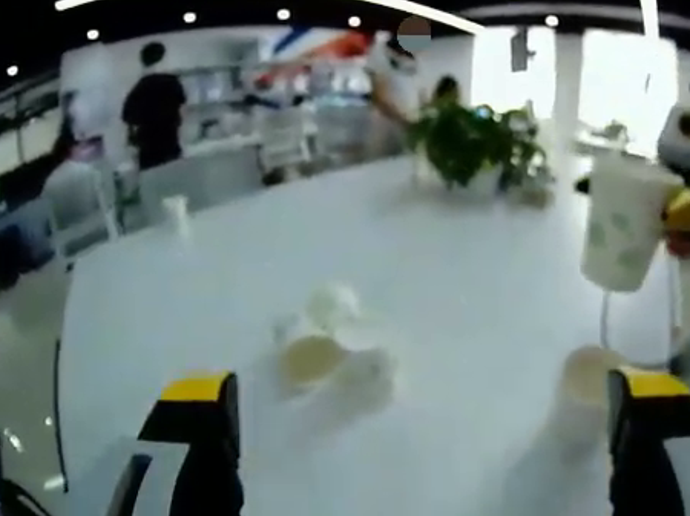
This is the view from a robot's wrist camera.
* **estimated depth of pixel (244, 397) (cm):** 34.3
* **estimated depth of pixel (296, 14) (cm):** 435.6
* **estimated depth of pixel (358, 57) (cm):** 521.5
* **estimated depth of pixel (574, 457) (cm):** 21.0
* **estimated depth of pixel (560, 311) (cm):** 40.2
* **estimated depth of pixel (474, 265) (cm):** 55.1
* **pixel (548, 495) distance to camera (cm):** 18.7
